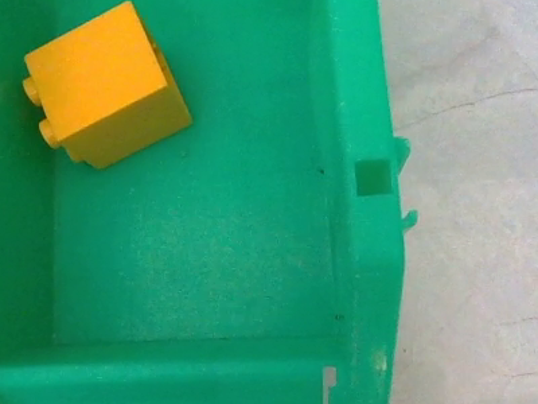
<question>Could a parallel gripper set to 9 cm close around the yellow brick? True or false?</question>
<answer>true</answer>
<question>Locate the green bin with one point.</question>
<answer>215,379</answer>
